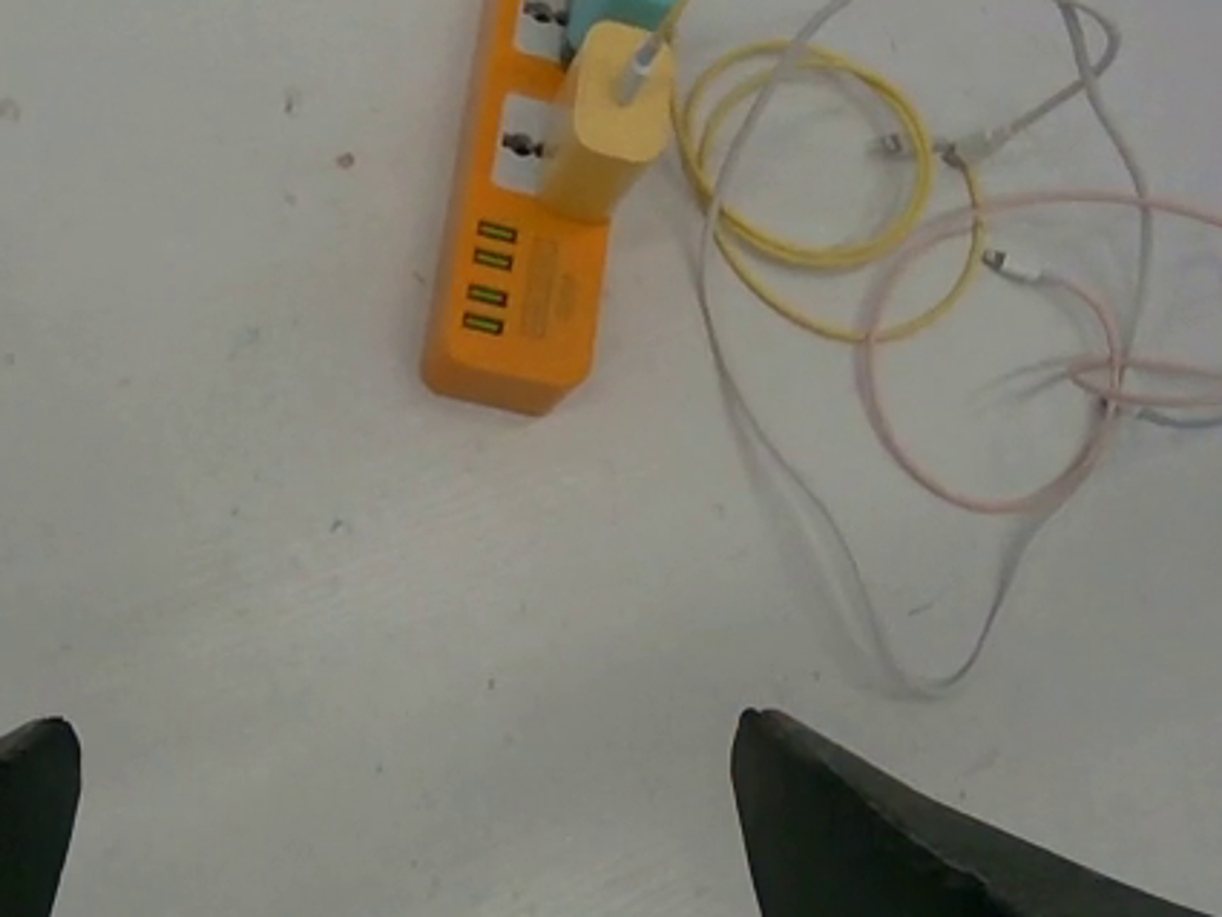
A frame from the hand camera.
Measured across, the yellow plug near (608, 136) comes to 0.032m.
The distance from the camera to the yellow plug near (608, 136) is 0.322m.
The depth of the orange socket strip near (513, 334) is 0.349m.
